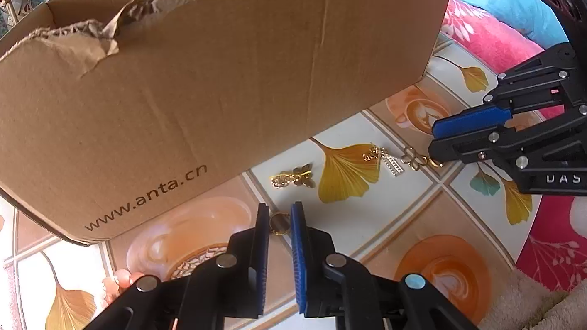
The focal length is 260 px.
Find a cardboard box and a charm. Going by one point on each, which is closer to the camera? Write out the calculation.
Cardboard box: pixel (101, 118), depth ≈ 7.1 cm
Charm: pixel (299, 176), depth ≈ 14.1 cm
Depths: 7.1 < 14.1
Closer to the camera: cardboard box
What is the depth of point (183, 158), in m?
0.108
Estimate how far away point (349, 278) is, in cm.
6.7
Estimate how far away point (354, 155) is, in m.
0.149
